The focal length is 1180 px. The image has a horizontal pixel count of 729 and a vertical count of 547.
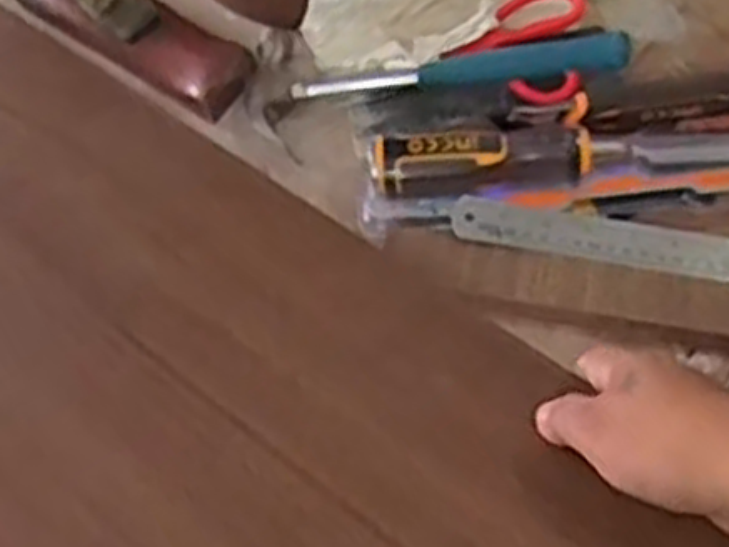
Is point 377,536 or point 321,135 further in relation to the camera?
point 321,135

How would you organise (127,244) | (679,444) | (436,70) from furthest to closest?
1. (436,70)
2. (127,244)
3. (679,444)

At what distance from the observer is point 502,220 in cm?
69.4

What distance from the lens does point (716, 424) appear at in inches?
19.17

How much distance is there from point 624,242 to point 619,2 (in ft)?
0.66

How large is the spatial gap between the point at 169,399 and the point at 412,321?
0.14 meters

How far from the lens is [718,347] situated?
2.177 feet

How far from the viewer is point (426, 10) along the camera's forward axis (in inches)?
31.13

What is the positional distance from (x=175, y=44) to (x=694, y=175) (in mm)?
345

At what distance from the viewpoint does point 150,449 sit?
0.56 m

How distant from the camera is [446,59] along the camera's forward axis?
29.53 inches

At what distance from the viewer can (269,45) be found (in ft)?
2.57

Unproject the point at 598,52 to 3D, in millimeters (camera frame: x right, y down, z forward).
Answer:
(139, -131, 693)

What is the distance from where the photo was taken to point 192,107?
0.77 metres

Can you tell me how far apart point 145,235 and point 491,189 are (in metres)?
0.20

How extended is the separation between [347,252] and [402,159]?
0.08 meters

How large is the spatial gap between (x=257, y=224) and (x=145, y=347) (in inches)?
4.14

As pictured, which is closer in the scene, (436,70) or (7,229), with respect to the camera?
(7,229)

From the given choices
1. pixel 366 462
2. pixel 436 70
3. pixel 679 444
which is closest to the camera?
pixel 679 444

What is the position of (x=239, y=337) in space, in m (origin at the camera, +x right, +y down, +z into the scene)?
(-0.065, 0.033, 0.612)

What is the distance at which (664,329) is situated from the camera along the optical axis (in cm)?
66.2

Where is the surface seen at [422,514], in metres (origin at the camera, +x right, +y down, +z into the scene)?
(0.027, 0.110, 0.544)

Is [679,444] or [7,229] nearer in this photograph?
[679,444]
